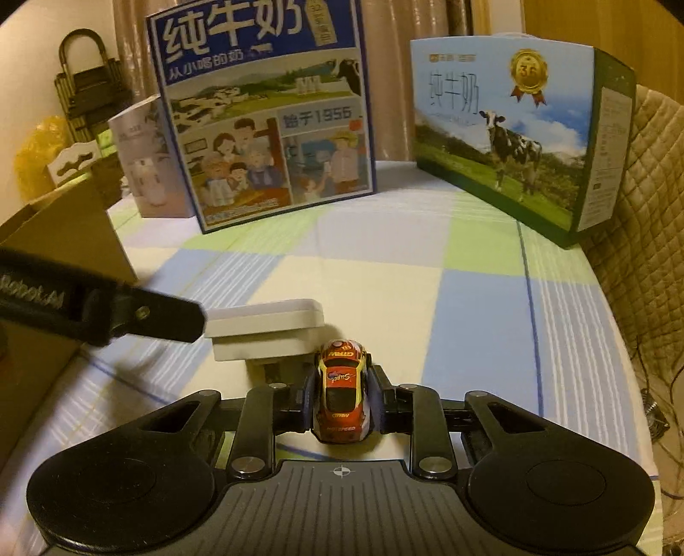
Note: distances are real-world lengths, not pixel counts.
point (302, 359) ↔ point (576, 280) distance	24 cm
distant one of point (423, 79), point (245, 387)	Point (423, 79)
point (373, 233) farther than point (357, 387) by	19 cm
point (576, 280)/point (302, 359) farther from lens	Point (576, 280)
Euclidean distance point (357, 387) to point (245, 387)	10 cm
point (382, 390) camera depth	10 cm
